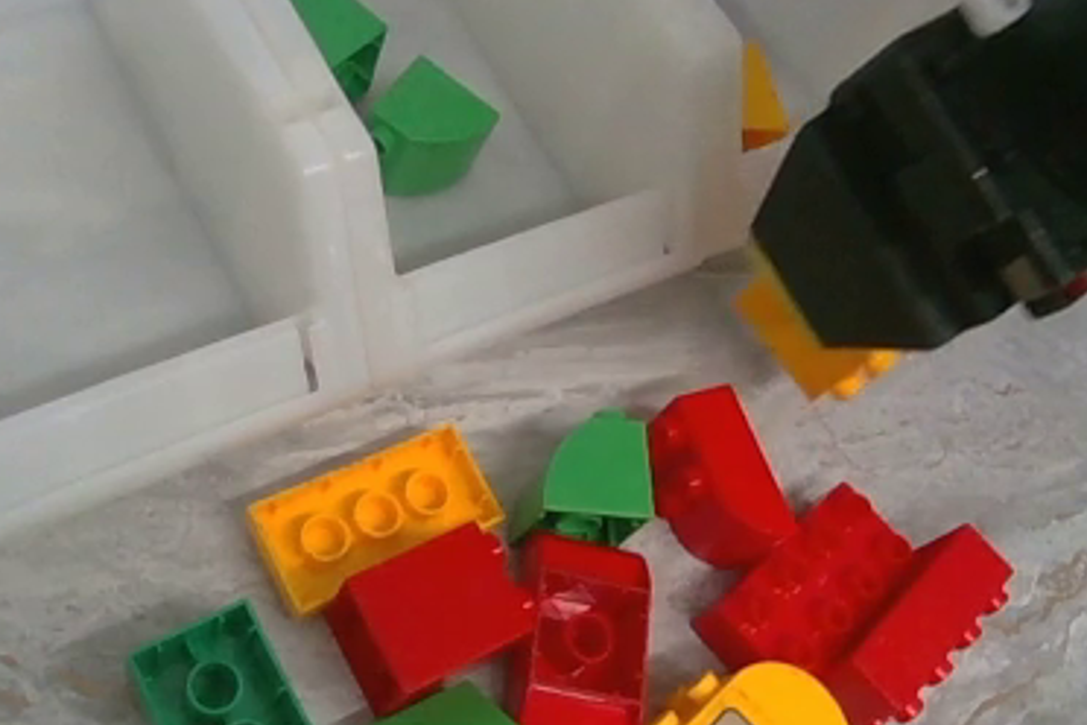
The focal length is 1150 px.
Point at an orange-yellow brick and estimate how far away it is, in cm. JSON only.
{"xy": [346, 521], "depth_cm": 30.9}
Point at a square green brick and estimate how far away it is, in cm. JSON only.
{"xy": [431, 127], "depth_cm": 34.3}
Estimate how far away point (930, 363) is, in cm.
39.7
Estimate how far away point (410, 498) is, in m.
0.312
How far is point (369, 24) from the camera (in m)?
0.353
